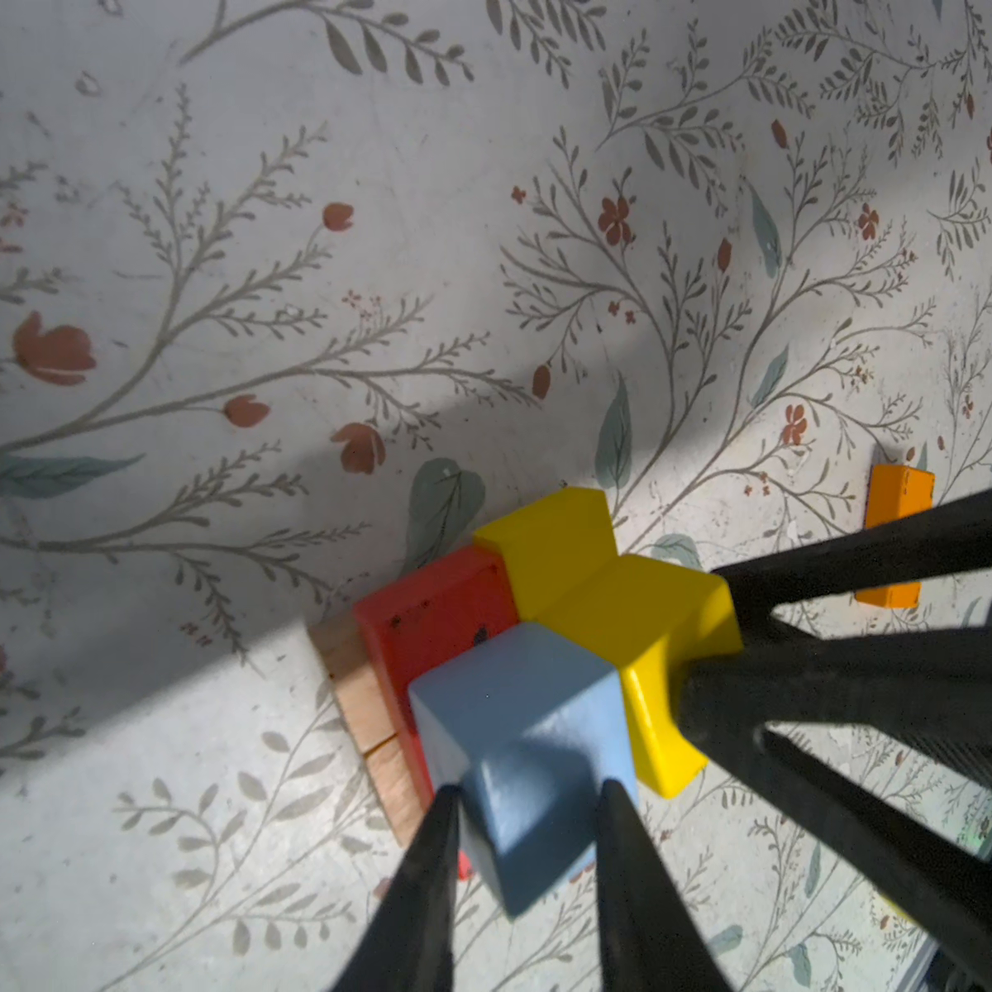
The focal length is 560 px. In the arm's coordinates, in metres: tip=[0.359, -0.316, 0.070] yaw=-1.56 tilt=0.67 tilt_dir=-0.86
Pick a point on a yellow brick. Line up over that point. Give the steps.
Yellow brick: at (551, 542)
Going straight down, the gripper lands at: (523, 819)
Offset right in the image ≈ 0.022 m
Offset up in the image ≈ 0.040 m
Image right, in the arm's axes = (cos(yaw), sin(yaw)) = (cos(-1.56), sin(-1.56)) = (0.011, -1.000)
Image up, in the arm's axes = (-sin(yaw), cos(yaw)) = (1.000, 0.011)
Move = offset right × image right + offset up × image up = 0.022 × (0.011, -1.000) + 0.040 × (1.000, 0.011) = (0.040, -0.022) m
Target = tip + move = (0.359, -0.316) + (0.040, -0.022) = (0.399, -0.338) m
Length of the move = √(0.040² + (-0.022)²) = 0.046 m
Lined up before moving (within 0.02 m)? 0.046 ≥ 0.02, so no
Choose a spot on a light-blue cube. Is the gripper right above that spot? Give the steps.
Light-blue cube: at (518, 711)
Going straight down, the gripper lands at: (523, 819)
Offset right in the image ≈ -0.002 m
Offset up in the image ≈ 0.018 m
Image right, in the arm's axes = (cos(yaw), sin(yaw)) = (cos(-1.56), sin(-1.56)) = (0.011, -1.000)
Image up, in the arm's axes = (-sin(yaw), cos(yaw)) = (1.000, 0.011)
Move = offset right × image right + offset up × image up = -0.002 × (0.011, -1.000) + 0.018 × (1.000, 0.011) = (0.018, 0.002) m
Target = tip + move = (0.359, -0.316) + (0.018, 0.002) = (0.377, -0.314) m
Length of the move = √(0.018² + 0.002²) = 0.018 m
Lined up (within 0.02 m)? 0.018 < 0.02, so yes
